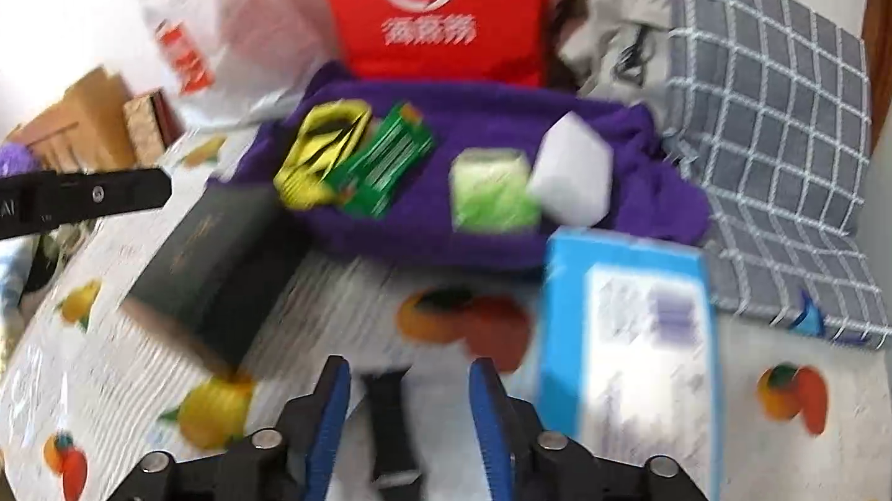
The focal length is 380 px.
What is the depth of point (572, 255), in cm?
17.5
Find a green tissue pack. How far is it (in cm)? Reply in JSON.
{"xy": [492, 196], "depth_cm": 25.3}
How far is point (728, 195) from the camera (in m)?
0.24
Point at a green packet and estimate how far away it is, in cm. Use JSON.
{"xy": [387, 165], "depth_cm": 30.2}
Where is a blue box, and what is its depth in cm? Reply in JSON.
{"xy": [626, 345], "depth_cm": 14.2}
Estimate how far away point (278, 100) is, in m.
0.40
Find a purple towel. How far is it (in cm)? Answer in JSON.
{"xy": [651, 196], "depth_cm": 22.5}
